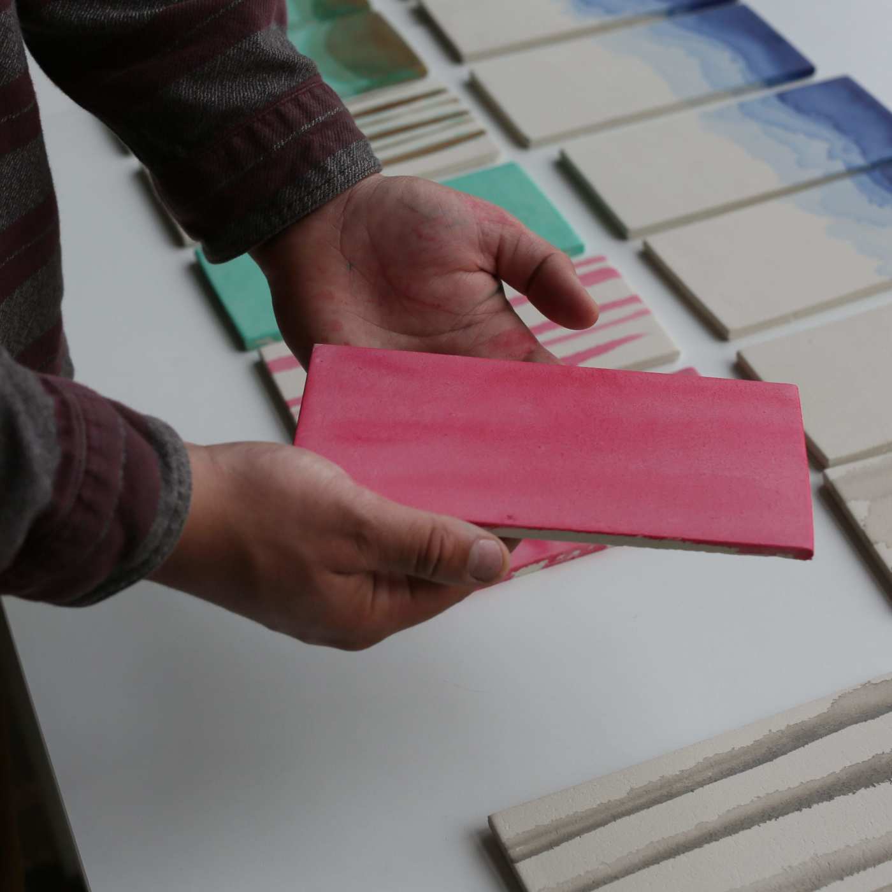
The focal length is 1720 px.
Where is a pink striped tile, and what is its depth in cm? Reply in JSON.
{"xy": [609, 328], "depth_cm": 73.5}
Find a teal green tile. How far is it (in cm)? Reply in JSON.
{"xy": [521, 202], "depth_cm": 80.2}
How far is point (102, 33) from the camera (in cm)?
61.8
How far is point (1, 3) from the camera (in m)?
0.58
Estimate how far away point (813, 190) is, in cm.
79.4
